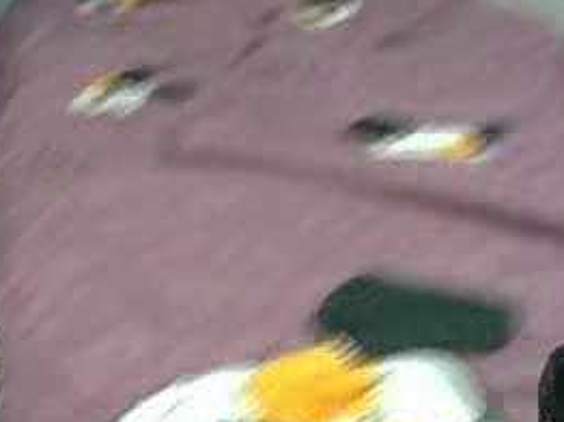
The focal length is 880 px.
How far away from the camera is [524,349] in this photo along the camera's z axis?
17.92 inches

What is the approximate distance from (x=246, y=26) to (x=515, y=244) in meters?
0.624

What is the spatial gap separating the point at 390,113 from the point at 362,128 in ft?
0.148

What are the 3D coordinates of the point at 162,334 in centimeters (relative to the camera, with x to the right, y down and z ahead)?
(-6.9, 7.2, 50.0)

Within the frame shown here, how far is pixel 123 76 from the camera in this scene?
96.4 centimetres

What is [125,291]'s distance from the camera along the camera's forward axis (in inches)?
21.56

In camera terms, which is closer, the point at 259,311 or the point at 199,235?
the point at 259,311

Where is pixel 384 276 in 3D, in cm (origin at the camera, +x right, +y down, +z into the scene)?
(6.1, 4.1, 54.1)

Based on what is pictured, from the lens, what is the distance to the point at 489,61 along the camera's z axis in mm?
931

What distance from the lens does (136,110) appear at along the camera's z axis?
0.880 m

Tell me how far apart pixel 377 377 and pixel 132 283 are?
188mm

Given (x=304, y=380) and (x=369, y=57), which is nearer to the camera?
(x=304, y=380)

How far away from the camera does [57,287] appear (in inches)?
21.98

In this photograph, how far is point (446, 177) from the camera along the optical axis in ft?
2.178

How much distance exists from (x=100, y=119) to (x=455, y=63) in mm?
365

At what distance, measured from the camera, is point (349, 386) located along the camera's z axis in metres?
0.439

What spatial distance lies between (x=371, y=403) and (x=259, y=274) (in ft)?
0.506

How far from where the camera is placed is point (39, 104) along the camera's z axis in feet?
3.004

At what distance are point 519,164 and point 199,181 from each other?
24.6 centimetres

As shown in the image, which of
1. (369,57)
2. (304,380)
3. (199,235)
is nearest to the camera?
(304,380)

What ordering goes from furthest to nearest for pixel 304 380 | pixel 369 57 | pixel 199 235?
pixel 369 57
pixel 199 235
pixel 304 380

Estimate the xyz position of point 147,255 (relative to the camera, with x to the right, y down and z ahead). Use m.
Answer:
(-0.091, 0.030, 0.589)

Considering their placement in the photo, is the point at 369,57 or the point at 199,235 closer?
the point at 199,235
